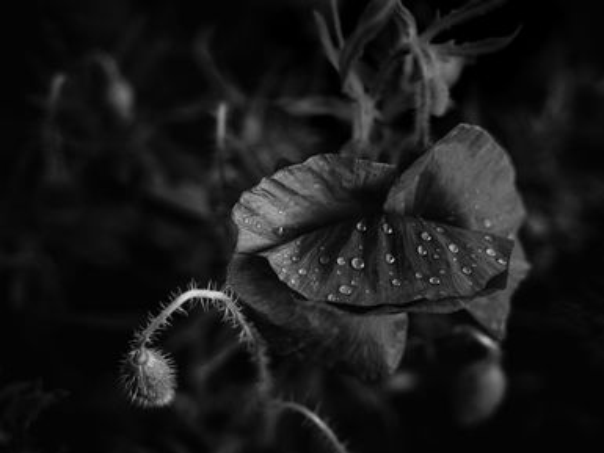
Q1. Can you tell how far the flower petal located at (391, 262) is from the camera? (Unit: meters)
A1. 0.304 m

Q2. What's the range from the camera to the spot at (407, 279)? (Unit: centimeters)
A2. 30.1 cm

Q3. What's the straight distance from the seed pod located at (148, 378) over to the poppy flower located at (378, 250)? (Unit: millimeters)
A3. 65 mm

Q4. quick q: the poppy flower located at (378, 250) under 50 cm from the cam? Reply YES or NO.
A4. YES

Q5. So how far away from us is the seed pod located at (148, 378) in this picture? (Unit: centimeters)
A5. 31.9 cm

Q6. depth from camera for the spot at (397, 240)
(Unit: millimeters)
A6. 312 mm

